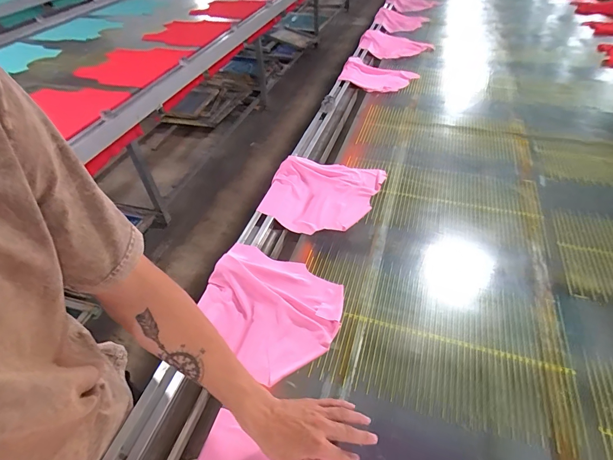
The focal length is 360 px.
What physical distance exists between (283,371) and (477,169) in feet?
2.73

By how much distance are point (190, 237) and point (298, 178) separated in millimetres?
1334

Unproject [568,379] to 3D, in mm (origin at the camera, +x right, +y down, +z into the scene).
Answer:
(439, 251, 598)

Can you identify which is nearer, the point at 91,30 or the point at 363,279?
the point at 363,279

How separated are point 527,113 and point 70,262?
60.29 inches

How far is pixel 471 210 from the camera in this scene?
3.092ft

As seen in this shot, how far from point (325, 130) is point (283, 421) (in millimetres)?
1021

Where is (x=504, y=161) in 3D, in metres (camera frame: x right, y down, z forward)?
(0.609, -0.211, 1.097)

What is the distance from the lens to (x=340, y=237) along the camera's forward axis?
87.9 cm

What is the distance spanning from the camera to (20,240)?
24.8cm

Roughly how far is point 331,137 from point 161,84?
2.503 ft

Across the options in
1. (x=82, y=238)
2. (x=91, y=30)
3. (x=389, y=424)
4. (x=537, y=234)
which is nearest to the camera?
(x=82, y=238)

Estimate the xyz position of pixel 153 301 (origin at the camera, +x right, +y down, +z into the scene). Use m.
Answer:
(-0.184, 0.087, 0.430)

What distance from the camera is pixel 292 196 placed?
38.01 inches

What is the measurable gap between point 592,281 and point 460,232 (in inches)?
10.82

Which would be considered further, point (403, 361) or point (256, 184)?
point (256, 184)

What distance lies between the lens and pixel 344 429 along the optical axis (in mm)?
510

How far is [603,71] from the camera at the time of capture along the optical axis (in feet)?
5.36

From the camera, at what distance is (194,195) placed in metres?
2.24

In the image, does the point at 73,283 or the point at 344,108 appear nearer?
the point at 73,283

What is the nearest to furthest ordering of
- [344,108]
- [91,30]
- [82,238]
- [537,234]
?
[82,238], [537,234], [344,108], [91,30]

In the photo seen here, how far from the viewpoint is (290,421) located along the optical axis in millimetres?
482

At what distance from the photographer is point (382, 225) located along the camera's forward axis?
892 mm
